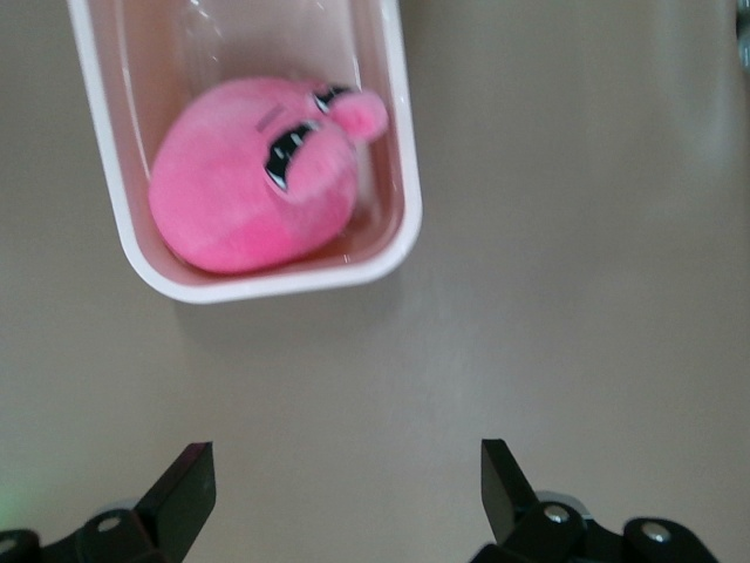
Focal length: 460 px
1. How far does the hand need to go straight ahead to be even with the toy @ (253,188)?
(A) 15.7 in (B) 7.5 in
(B) 7.5 in
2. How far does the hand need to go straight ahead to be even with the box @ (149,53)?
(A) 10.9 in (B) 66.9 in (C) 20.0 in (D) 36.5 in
(A) 10.9 in
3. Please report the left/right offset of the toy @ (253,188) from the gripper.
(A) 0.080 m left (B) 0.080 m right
(A) 0.080 m left
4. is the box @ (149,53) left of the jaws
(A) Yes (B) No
(A) Yes
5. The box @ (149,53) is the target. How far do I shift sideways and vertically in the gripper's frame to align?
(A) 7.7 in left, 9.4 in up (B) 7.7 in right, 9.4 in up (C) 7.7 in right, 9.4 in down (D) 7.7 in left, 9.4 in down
(A) 7.7 in left, 9.4 in up
